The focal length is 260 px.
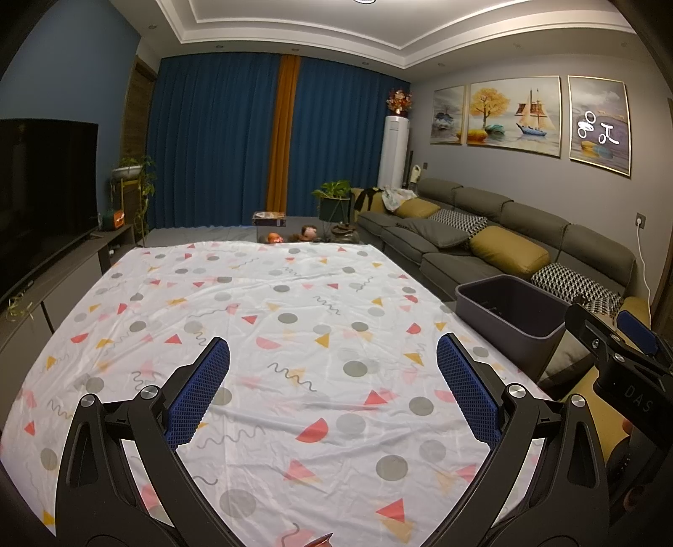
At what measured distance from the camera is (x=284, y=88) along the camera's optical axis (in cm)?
264.3

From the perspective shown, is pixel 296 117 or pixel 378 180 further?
pixel 378 180

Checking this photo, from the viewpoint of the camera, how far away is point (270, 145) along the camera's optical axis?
290.0 cm

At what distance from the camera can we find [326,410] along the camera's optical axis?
0.249m

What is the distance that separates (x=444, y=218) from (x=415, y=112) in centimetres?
199.2

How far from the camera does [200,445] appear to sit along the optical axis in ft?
0.584

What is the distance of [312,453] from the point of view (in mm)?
197

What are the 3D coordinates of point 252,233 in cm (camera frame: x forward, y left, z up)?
(290.7, 95.9, 41.0)

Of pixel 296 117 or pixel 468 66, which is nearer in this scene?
pixel 468 66

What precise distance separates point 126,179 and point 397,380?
2.417 metres

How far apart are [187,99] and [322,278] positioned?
328.9 centimetres

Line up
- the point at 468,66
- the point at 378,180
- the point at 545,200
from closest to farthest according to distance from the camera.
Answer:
the point at 545,200 → the point at 468,66 → the point at 378,180

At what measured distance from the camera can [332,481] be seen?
0.557ft

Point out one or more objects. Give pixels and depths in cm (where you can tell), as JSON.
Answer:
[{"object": "white cloth", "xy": [260, 319], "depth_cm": 39.1}, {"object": "television", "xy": [42, 186]}]

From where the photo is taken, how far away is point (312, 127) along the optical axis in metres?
2.965

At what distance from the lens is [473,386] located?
7.5 cm

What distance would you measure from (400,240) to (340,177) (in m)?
1.736

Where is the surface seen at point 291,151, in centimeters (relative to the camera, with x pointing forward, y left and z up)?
(301.5, 53.9, 148.7)
